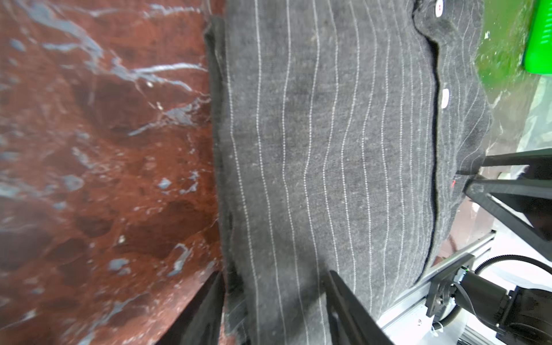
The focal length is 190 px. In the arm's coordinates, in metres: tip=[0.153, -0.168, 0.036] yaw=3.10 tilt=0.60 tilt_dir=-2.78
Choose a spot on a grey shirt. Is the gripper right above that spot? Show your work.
Grey shirt: at (348, 155)
Spot straight below the gripper: (273, 283)
Gap right in the picture ~ 0.041 m
Gap up in the picture ~ 0.056 m
Picture right, in the arm's axes = (cos(yaw), sin(yaw)) = (cos(3.10), sin(3.10)) = (-0.999, 0.042)
Picture up, in the arm's axes = (-sin(yaw), cos(yaw)) = (-0.042, -0.999)
Move = gap right * picture right + gap up * picture up = 0.041 * (-0.999, 0.042) + 0.056 * (-0.042, -0.999) = (-0.043, -0.054) m
Goal = tip + move = (0.153, -0.168) + (-0.043, -0.054) = (0.110, -0.222) m
Distance to move = sqrt((-0.043)**2 + (-0.054)**2) = 0.069 m
Lined up (within 0.02 m)? 0.069 >= 0.02, so no
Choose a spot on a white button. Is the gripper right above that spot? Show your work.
White button: at (445, 97)
Spot straight below the gripper: (273, 283)
Gap right in the picture ~ 0.139 m
Gap up in the picture ~ 0.087 m
Picture right, in the arm's axes = (cos(yaw), sin(yaw)) = (cos(3.10), sin(3.10)) = (-0.999, 0.042)
Picture up, in the arm's axes = (-sin(yaw), cos(yaw)) = (-0.042, -0.999)
Move = gap right * picture right + gap up * picture up = 0.139 * (-0.999, 0.042) + 0.087 * (-0.042, -0.999) = (-0.143, -0.081) m
Goal = tip + move = (0.153, -0.168) + (-0.143, -0.081) = (0.010, -0.249) m
Distance to move = sqrt((-0.143)**2 + (-0.081)**2) = 0.164 m
Lined up (within 0.02 m)? 0.164 >= 0.02, so no
